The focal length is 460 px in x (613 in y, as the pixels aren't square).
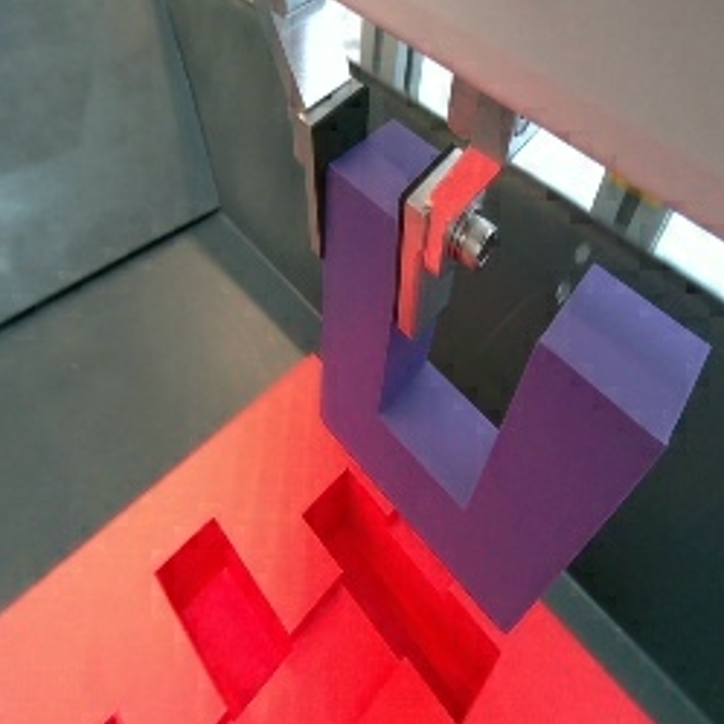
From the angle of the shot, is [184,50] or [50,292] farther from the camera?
[184,50]

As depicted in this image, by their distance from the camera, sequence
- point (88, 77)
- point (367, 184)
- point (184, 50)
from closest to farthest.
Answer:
point (367, 184)
point (88, 77)
point (184, 50)

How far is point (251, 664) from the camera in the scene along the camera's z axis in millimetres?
241

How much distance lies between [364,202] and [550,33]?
2.63 inches

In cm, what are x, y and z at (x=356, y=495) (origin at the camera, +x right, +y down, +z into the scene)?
(-0.3, 5.8, 26.0)

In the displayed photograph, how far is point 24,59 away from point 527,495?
46.9 cm

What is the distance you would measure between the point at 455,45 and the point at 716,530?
0.838 feet

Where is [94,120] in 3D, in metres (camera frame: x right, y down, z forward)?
(-0.241, -0.164, 0.401)

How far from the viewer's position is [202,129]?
45.2 centimetres

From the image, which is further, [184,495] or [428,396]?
[184,495]

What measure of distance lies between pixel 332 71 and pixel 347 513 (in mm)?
198

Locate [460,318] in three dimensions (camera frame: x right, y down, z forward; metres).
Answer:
(0.067, -0.022, 0.309)

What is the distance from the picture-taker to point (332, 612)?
0.224 metres

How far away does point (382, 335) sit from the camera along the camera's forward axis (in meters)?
0.147

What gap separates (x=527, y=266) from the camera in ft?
0.893

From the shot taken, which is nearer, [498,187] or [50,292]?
[498,187]

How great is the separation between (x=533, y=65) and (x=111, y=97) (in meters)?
0.453

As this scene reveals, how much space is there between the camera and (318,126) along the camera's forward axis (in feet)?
0.407

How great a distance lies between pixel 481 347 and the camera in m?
0.303

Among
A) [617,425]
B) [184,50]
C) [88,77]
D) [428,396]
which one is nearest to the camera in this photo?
[617,425]

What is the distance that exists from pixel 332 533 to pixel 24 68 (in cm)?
38.9

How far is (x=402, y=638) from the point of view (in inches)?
9.94

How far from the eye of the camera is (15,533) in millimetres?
272
